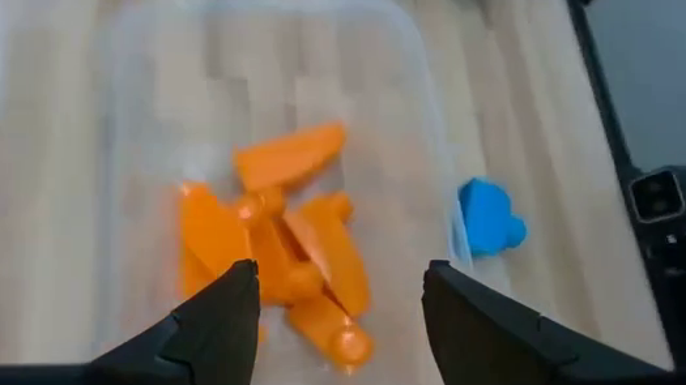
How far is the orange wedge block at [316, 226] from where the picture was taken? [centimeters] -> About 33.0 cm.
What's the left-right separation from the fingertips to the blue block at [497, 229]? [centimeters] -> Right by 15.1 cm.
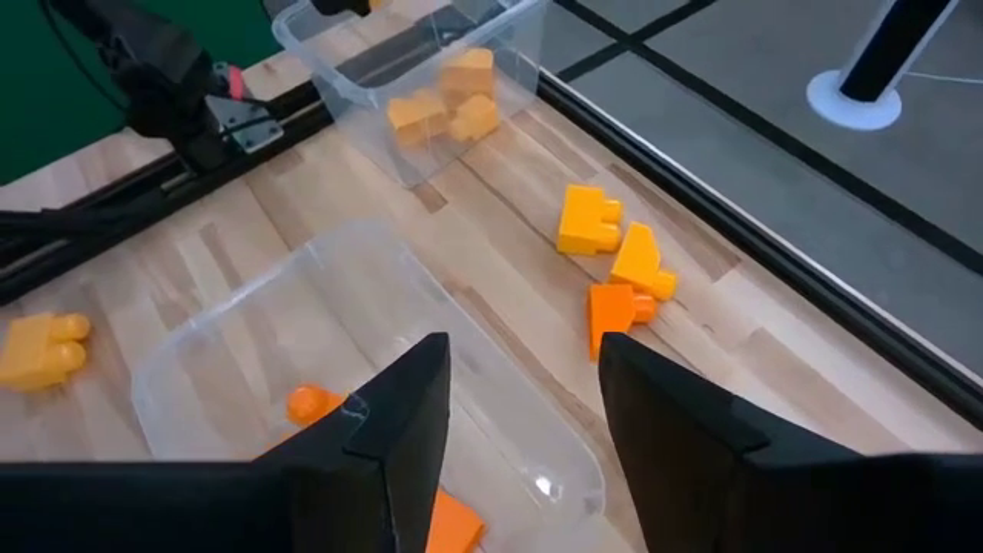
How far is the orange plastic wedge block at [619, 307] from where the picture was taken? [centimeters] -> About 43.4 cm.
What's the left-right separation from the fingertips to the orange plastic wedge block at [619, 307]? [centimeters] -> Right by 10.1 cm.
